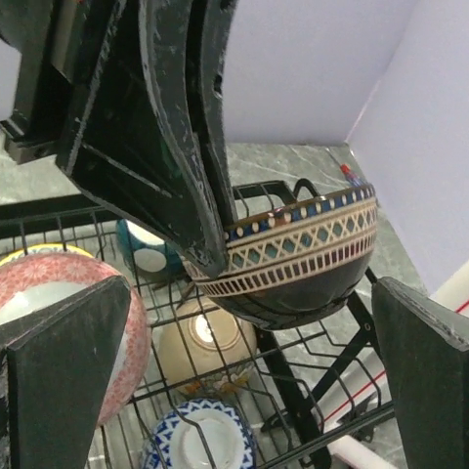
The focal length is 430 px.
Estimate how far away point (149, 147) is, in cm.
17.4
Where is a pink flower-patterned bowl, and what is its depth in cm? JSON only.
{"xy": [35, 280], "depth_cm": 23.0}
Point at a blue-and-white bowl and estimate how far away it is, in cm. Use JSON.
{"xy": [174, 448], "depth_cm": 37.9}
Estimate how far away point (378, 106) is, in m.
0.82
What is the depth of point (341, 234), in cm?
19.2
